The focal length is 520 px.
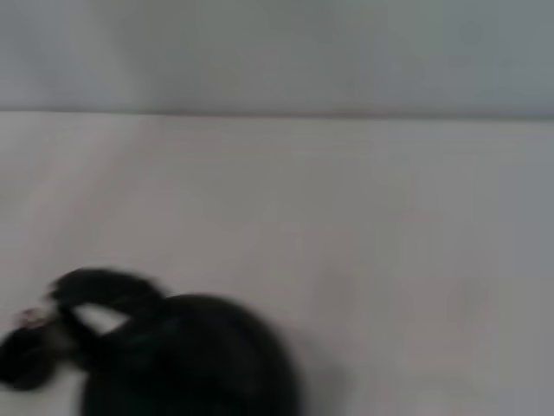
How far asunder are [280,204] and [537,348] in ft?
0.787

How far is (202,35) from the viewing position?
0.547 meters

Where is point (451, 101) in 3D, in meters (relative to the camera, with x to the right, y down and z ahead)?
(0.160, -0.102, 0.503)

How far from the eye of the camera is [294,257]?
1.425 feet

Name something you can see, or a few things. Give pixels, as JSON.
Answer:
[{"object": "teapot", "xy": [191, 359]}]

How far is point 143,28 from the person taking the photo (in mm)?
567

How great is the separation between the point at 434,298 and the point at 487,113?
0.706 feet

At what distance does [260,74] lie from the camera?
559 mm

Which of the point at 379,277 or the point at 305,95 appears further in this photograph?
the point at 305,95

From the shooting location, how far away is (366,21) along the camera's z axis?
47.0 centimetres

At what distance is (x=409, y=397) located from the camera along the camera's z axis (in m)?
0.335

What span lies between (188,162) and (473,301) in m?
0.331

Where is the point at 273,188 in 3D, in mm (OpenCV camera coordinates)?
(-9, -20, 500)

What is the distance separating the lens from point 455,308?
0.365 metres

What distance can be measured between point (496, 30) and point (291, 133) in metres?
0.215

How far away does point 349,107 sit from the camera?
0.552 m
